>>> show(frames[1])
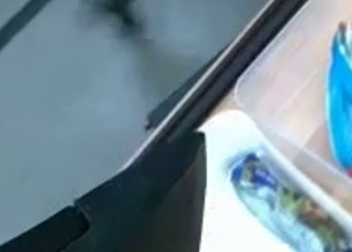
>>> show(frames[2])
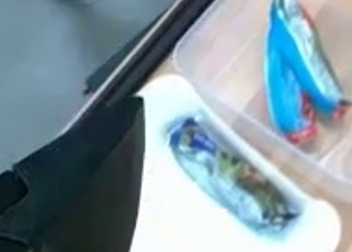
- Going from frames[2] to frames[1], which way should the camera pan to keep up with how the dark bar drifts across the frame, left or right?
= right
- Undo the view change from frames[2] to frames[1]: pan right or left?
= right
